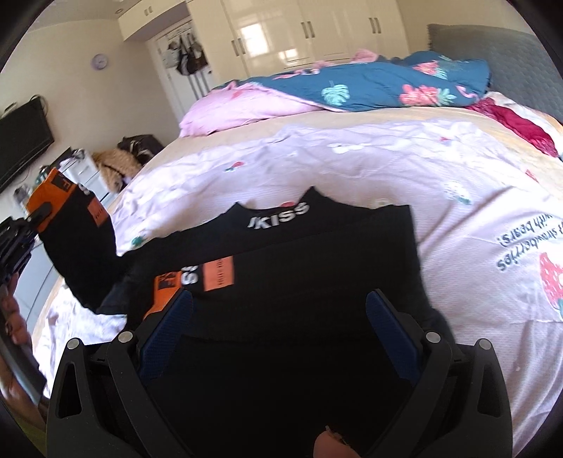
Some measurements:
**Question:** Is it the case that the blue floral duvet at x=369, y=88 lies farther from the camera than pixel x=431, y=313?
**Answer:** Yes.

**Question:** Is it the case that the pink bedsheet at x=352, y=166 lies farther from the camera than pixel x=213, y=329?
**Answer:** Yes.

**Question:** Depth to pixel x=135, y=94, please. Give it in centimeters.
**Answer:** Around 187.7 centimeters.

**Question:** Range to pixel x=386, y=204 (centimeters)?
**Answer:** Around 29.4 centimeters.

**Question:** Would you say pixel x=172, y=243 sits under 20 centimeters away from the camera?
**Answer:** No.

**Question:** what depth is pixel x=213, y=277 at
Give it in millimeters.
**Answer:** Around 270 millimeters.

